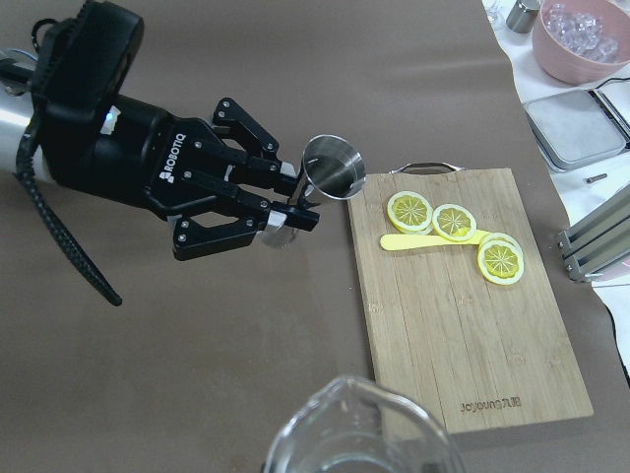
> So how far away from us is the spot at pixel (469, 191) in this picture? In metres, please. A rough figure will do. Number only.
0.62
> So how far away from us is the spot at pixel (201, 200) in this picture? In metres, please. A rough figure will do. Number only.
0.32
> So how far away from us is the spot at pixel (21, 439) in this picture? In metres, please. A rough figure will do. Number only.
0.45
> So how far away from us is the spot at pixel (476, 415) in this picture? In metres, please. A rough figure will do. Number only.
0.49
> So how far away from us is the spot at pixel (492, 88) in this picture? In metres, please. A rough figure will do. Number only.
0.73
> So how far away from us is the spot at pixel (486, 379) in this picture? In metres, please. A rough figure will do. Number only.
0.51
